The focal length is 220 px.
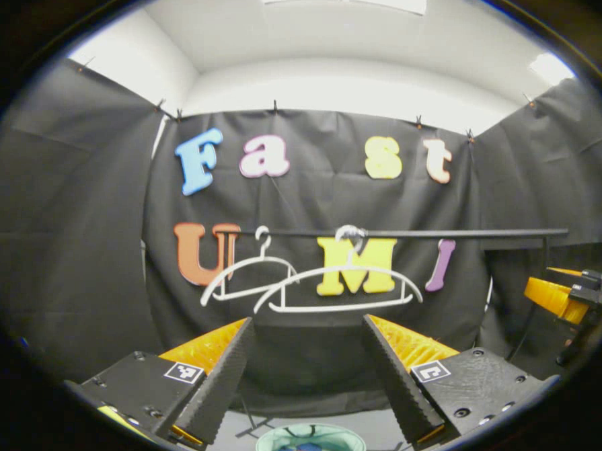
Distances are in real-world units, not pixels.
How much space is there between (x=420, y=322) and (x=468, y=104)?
2.282 metres

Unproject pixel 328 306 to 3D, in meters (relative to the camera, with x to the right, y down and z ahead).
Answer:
(0.110, 0.375, 0.818)

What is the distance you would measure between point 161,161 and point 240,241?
2.170 feet

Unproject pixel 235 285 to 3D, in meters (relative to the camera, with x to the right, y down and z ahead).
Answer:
(-0.274, 0.285, 0.836)

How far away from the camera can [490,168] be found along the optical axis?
0.741 metres

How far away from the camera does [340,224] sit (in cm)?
87.2

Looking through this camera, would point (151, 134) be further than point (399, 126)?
No

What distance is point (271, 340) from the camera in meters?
0.776

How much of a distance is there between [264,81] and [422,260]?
2.337 metres

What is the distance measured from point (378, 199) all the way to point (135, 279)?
1143 mm

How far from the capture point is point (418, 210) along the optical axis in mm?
871

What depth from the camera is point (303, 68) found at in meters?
1.805

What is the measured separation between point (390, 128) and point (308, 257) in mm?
888

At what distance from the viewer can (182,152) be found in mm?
937

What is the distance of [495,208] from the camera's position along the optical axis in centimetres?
69.2

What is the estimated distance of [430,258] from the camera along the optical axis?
0.824m

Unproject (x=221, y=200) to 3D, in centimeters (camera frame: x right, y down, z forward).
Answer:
(-34.7, -12.3, 88.9)

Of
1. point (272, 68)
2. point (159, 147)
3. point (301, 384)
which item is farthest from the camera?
point (272, 68)

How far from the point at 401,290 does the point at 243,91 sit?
2.364 metres

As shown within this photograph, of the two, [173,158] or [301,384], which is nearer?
[301,384]

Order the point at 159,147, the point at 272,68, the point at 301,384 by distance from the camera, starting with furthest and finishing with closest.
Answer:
the point at 272,68 > the point at 159,147 > the point at 301,384

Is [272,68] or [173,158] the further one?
[272,68]

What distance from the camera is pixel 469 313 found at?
66.0 cm
